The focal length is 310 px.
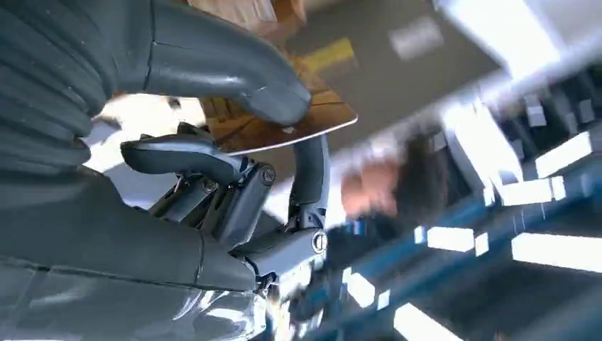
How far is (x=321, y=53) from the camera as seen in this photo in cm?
41.7

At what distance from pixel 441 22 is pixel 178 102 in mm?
426

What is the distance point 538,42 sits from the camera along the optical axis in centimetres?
49.0

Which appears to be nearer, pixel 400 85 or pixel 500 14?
pixel 400 85

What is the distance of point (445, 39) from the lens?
0.401m

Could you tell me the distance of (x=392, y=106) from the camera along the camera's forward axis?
1.198 ft

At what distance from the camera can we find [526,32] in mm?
498

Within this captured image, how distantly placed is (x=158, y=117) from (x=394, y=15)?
0.423m

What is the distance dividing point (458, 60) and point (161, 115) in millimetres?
482

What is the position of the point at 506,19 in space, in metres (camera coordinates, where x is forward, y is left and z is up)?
(0.516, -0.348, 0.260)

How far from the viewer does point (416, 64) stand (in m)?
0.389

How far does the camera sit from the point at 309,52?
423mm

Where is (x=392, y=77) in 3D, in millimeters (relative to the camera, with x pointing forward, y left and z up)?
(385, -114, 120)

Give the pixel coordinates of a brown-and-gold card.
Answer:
[312, 122]

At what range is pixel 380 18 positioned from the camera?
43.0cm

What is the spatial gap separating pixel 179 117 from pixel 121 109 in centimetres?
12.3
